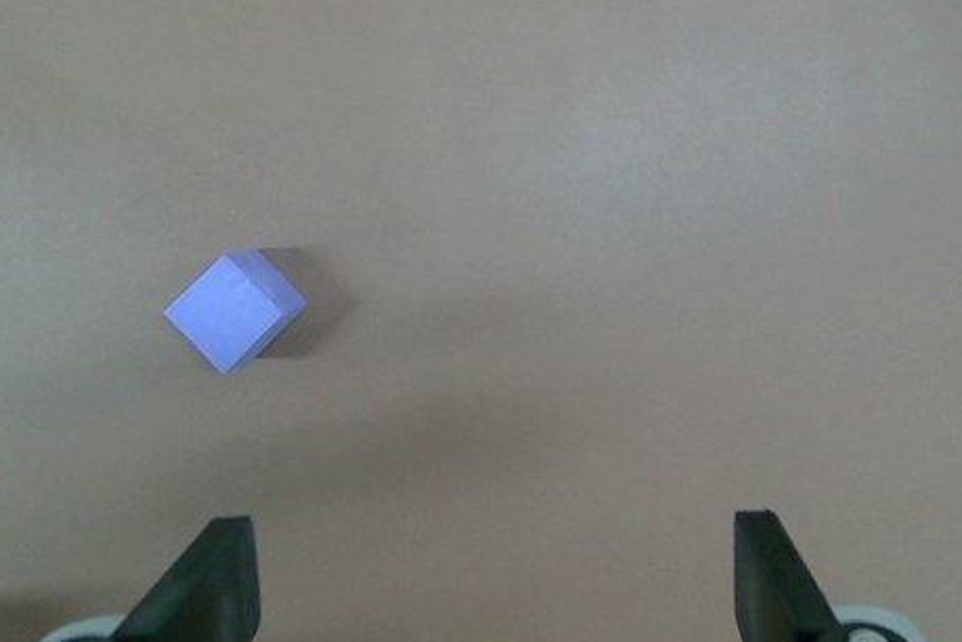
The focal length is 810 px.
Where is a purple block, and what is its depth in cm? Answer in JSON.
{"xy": [242, 303], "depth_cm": 54.9}
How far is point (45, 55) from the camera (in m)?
0.604
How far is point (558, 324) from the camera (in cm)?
61.1
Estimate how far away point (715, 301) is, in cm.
61.1
